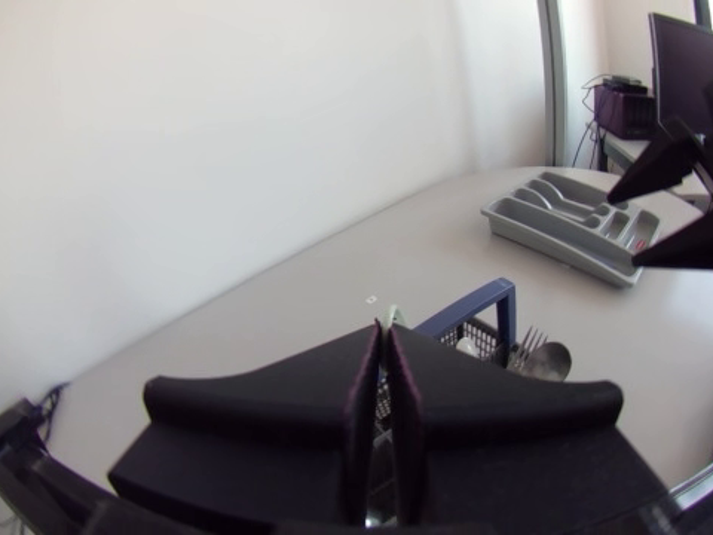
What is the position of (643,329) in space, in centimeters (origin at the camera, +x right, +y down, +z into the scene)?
(44.5, 10.8, 37.9)

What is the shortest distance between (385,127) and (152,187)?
0.58 metres

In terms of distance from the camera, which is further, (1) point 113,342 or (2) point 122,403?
(1) point 113,342

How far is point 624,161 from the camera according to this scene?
37.11 inches

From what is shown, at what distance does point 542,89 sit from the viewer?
1.10m

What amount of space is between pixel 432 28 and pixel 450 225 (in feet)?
1.84

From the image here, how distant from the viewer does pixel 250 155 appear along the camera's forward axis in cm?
66.5

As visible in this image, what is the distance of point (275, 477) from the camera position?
36mm

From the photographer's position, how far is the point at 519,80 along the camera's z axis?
100.7 centimetres

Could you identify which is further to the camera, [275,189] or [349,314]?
[275,189]

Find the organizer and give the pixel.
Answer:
(560, 245)

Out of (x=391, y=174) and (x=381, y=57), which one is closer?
(x=381, y=57)

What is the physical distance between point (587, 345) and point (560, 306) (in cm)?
9.1

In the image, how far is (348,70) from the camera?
0.69 m

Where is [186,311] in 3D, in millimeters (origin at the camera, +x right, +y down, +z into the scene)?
(-398, 107, 714)

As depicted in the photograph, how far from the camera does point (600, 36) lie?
122.6cm

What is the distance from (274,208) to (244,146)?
16.0cm

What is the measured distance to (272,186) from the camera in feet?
2.36
